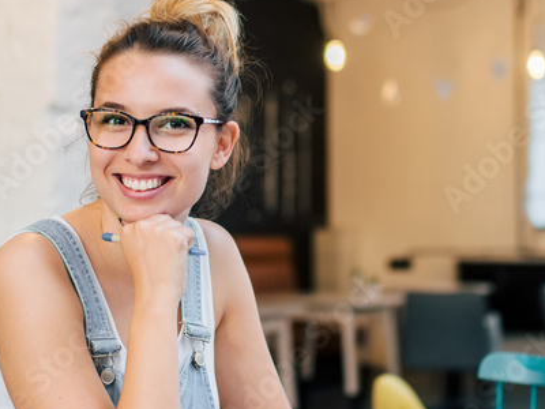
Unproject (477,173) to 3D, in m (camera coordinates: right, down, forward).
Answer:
(1.87, -0.28, 9.08)

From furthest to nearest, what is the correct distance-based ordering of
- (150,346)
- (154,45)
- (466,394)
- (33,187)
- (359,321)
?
(359,321), (466,394), (33,187), (154,45), (150,346)

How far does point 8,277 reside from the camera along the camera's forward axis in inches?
59.0

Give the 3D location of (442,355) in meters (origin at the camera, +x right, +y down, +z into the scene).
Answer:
(1.03, 0.91, 6.05)

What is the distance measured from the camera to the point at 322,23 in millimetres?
9538

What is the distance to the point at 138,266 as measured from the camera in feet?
4.82

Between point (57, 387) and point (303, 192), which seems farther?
point (303, 192)

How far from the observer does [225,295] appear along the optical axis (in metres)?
1.83

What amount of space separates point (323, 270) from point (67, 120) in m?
5.78

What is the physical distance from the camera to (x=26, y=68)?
3662 millimetres

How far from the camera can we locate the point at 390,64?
9433 mm

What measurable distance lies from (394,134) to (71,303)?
26.6 ft

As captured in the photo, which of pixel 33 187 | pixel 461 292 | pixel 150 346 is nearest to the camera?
pixel 150 346

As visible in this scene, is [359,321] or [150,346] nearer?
[150,346]

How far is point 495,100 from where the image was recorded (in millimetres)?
9026

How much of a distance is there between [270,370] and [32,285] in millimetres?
550

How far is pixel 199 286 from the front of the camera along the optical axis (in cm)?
169

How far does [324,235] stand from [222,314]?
7453 millimetres

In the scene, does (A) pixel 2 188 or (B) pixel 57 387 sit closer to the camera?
(B) pixel 57 387

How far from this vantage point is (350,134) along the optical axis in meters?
9.64

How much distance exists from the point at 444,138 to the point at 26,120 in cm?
612

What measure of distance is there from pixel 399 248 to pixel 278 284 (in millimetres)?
1726

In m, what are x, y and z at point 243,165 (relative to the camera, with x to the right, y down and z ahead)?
(-0.06, -0.08, 2.08)
